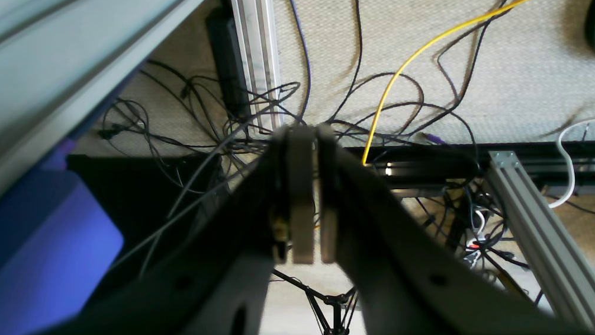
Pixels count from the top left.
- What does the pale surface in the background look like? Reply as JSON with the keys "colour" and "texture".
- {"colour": "beige-grey", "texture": "slightly rough, like fabric or carpet"}
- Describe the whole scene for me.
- The view shows a cluttered area with many thin, dark wires tangled over a pale, textured surface and silver metal rails. A blurry dark gripper sticks up from the bottom centre, and a bright yellow cable curves down from the top right towards the middle. There is a blue-purple object at the lower left, and a white cable curls at the right edge.
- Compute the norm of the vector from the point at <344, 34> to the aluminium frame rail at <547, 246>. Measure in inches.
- Straight line: 20.3 inches.
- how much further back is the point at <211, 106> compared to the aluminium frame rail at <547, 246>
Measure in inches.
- It's 8.2 inches deeper.
